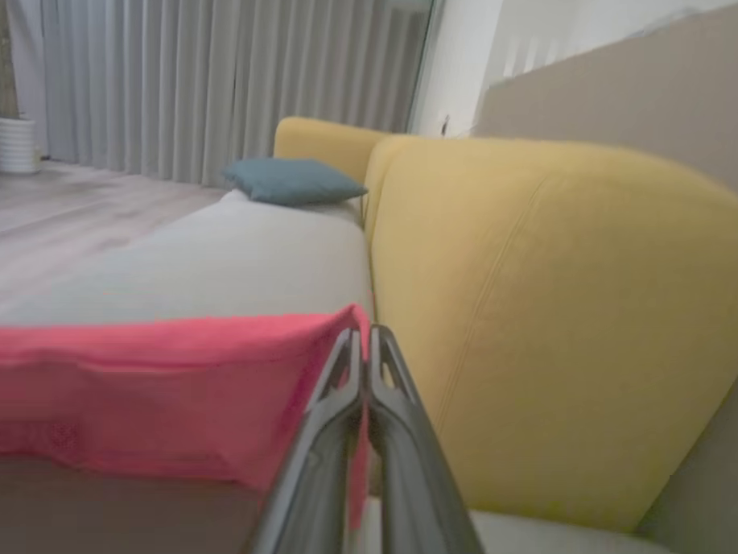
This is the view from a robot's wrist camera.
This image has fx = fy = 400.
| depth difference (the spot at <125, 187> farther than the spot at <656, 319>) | 254 cm |
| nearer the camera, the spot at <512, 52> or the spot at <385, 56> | The spot at <512, 52> |
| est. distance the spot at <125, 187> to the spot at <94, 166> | 83 cm |
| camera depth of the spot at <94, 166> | 340 cm |
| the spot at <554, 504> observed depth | 43 cm |
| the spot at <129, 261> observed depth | 72 cm |
